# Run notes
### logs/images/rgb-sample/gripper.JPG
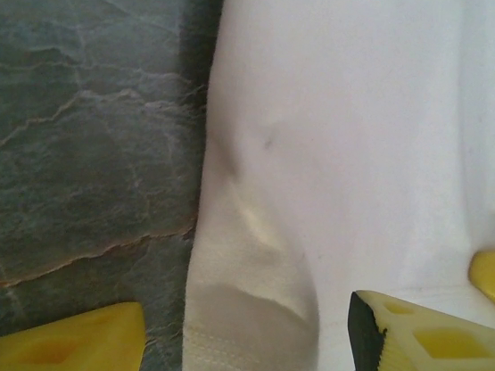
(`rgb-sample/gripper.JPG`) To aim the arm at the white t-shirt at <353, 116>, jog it 0.035 m right and 0.040 m up.
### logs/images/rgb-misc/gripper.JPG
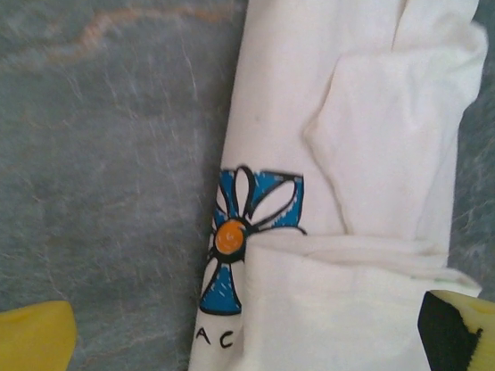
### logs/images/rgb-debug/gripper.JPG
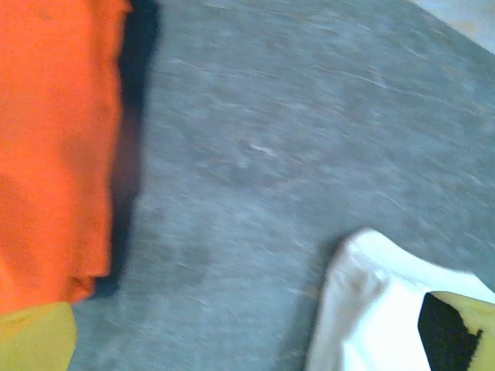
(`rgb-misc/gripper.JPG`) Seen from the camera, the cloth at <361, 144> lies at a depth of 0.205 m.
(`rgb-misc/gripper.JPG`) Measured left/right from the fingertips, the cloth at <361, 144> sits 0.068 m right.
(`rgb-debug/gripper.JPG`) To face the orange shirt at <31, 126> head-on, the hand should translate 0.106 m left and 0.021 m up.
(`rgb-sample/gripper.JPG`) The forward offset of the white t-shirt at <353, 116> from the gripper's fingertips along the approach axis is 0.045 m.
